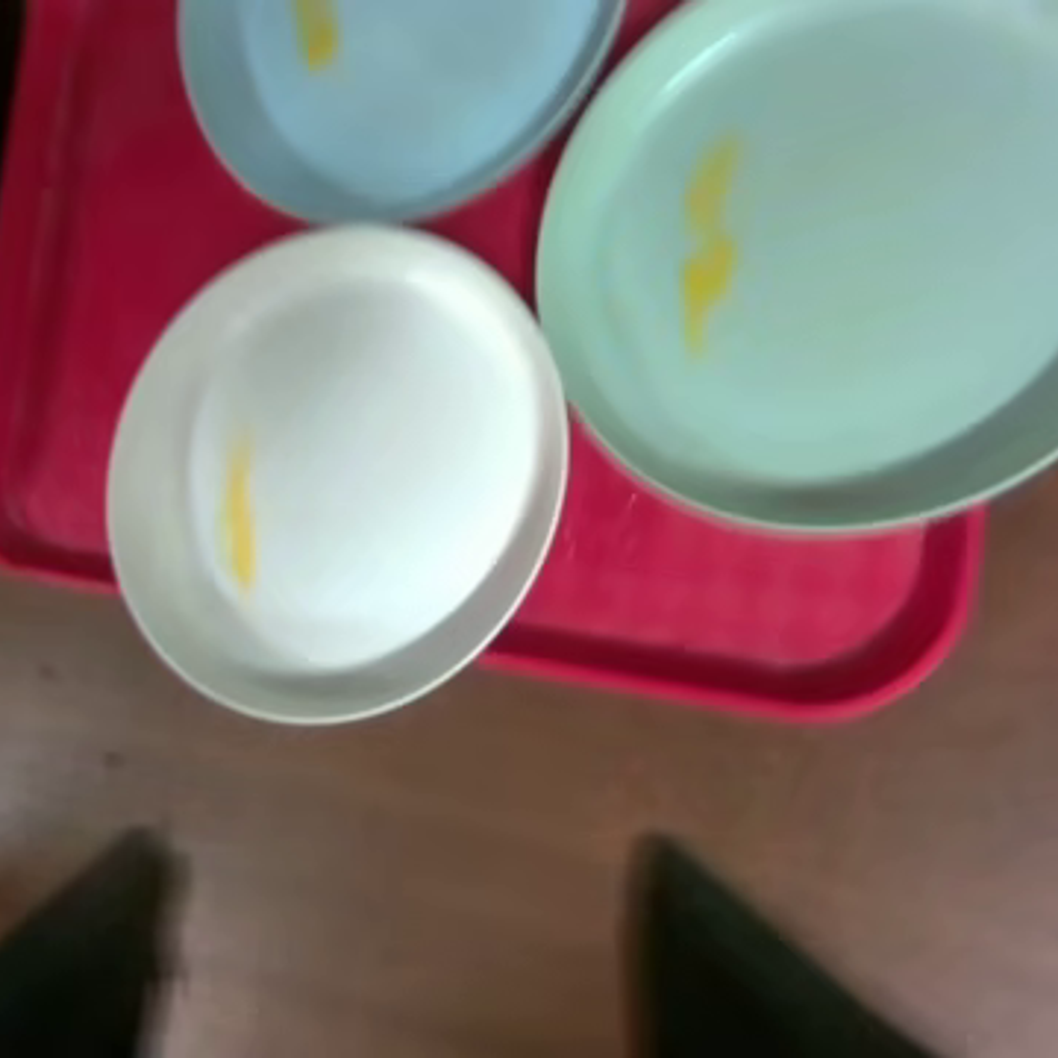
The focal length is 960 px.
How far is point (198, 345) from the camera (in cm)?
39.2
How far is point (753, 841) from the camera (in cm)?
31.1
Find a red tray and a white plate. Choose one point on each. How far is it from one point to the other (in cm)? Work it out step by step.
Red tray: at (692, 612), depth ≈ 32.2 cm
White plate: at (339, 456), depth ≈ 37.3 cm
Difference across the image ≈ 13.4 cm
Depth difference = 37.3 − 32.2 = 5.1 cm
Distance = √(difference across the image² + depth difference²) = √(13.4² + 5.1²) = 14.3 cm
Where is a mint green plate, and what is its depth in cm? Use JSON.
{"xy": [889, 201], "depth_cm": 30.0}
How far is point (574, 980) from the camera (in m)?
0.33
